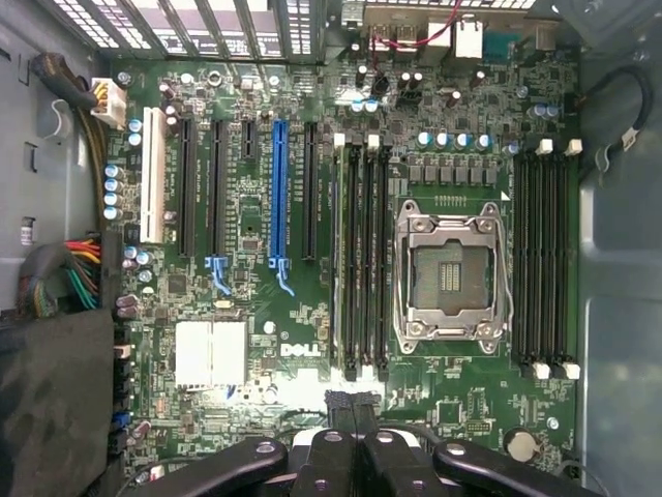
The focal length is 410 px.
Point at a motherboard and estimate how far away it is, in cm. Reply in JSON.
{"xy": [350, 225], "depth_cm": 27.4}
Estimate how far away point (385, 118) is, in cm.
27.7
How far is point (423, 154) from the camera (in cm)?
27.8
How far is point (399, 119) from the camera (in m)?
0.278
